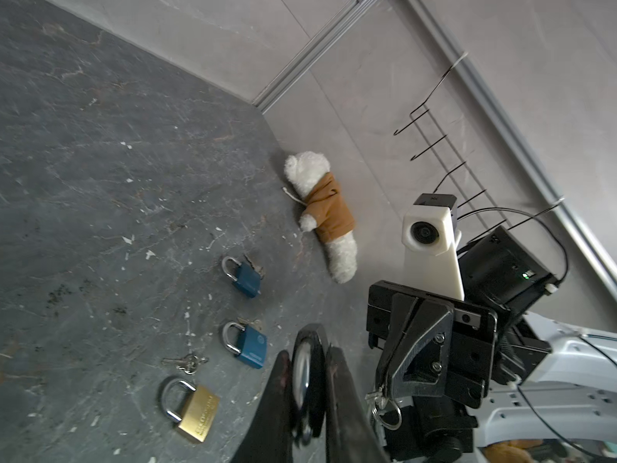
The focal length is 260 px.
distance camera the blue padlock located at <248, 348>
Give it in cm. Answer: Close to 30.9 centimeters.
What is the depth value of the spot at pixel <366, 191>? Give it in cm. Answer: I'd estimate 72.9 centimeters.
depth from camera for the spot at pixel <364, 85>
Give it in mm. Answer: 689 millimeters from the camera.
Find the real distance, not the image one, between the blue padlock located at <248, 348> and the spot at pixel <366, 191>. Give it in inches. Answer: Close to 21.1 inches.
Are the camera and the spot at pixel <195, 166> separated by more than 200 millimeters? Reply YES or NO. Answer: YES
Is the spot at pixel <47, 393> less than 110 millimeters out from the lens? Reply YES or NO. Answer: NO
